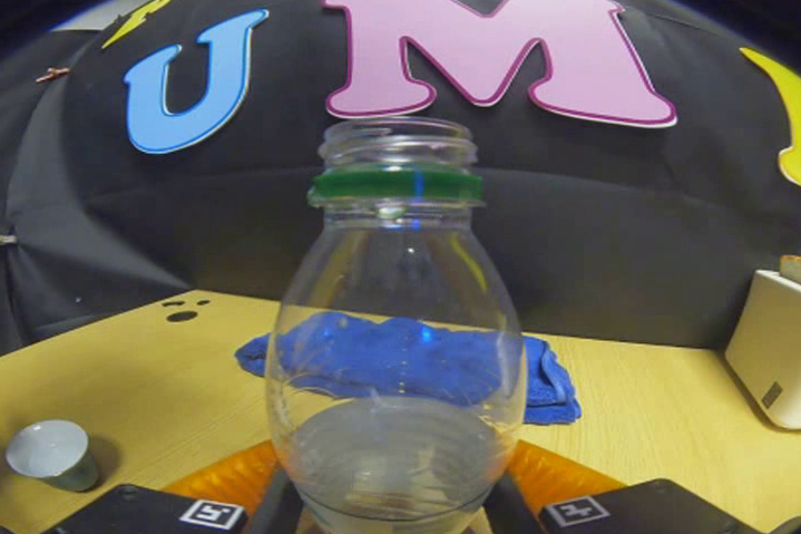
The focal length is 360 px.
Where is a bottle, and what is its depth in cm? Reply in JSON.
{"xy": [394, 368], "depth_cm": 7.2}
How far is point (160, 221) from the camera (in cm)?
55.3
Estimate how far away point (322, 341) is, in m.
0.07
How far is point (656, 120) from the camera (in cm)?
25.0
